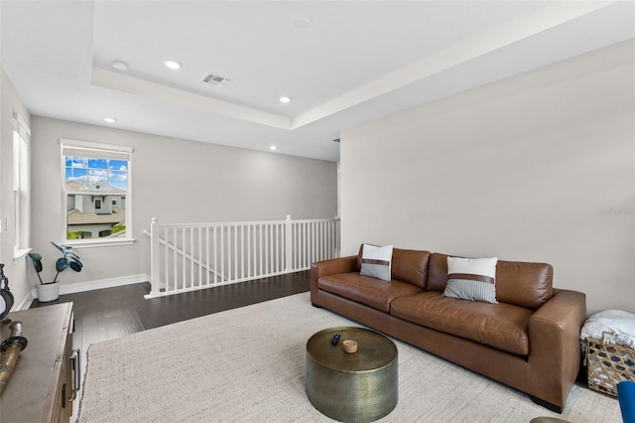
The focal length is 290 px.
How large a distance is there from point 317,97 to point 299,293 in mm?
2854

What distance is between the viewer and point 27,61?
8.39 feet

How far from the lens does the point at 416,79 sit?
3072mm

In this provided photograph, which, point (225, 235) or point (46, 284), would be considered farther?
point (225, 235)

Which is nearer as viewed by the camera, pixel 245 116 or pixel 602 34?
pixel 602 34

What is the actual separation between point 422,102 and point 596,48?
1.62 metres

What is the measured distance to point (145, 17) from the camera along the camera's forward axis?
2.32 metres

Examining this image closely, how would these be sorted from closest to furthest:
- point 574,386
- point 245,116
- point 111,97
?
point 574,386 < point 111,97 < point 245,116

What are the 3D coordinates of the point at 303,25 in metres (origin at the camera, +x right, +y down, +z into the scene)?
(-0.12, -1.58, 2.44)

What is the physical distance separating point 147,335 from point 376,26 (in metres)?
3.64

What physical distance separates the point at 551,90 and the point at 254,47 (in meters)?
2.87

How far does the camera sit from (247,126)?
4.61 m

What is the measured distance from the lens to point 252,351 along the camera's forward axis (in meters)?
2.62

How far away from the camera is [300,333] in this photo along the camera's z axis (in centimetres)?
299

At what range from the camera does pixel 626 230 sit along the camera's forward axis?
2.36 meters

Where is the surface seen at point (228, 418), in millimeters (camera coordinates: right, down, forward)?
(-554, 1290, 1798)

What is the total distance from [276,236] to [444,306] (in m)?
3.66

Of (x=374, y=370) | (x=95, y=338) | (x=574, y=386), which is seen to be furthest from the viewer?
(x=95, y=338)

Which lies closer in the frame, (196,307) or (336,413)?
(336,413)

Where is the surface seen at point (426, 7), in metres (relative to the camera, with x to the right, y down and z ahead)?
(0.85, -1.59, 2.24)

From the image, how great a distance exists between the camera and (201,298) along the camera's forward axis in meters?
4.12

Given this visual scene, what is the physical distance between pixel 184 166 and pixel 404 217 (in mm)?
4082

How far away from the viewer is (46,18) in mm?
2004
